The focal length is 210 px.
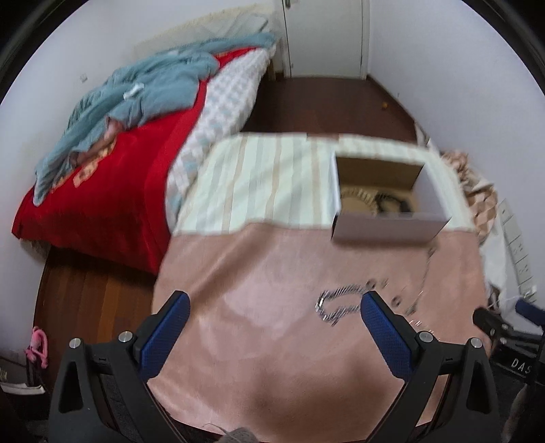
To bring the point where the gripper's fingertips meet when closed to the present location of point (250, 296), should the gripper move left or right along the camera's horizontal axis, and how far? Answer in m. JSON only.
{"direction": "left", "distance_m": 0.032}

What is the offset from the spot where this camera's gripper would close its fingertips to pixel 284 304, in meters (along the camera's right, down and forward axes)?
(0.014, 0.062, 0.135)

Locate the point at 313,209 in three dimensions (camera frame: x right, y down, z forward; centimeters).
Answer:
(6.5, -3.6, 33.8)

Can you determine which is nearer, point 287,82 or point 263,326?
point 263,326

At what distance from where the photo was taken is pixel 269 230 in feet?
1.041

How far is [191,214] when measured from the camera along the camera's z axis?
1.168 feet

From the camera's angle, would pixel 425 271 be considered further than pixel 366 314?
Yes

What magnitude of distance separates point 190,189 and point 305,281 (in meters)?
0.285

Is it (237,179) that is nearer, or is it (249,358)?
(249,358)

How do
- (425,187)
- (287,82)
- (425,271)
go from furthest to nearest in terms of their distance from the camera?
(287,82) > (425,187) > (425,271)

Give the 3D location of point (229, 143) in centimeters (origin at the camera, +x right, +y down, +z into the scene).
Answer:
(-10.4, -20.6, 45.3)

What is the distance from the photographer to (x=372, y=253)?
0.947 feet

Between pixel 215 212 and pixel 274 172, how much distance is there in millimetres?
133

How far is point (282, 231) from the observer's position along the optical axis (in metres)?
0.321

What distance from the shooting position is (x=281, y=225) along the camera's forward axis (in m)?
0.325

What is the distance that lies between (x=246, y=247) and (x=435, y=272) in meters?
0.302

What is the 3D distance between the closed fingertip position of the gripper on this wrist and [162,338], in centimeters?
7.7

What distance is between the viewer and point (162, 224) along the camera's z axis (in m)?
0.385

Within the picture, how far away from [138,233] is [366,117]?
1.561 m

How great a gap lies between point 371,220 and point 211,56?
1.024m

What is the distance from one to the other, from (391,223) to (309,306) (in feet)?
0.514

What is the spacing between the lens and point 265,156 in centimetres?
41.8

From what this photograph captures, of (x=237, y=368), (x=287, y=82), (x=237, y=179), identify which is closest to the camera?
(x=237, y=368)

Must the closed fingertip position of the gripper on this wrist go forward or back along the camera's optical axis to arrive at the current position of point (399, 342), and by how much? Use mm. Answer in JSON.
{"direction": "back", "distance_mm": 67}

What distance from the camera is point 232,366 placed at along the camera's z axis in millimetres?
226

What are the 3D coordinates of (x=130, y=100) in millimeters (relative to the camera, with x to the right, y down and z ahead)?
(-527, -484, 518)

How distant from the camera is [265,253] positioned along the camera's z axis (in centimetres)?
30.4
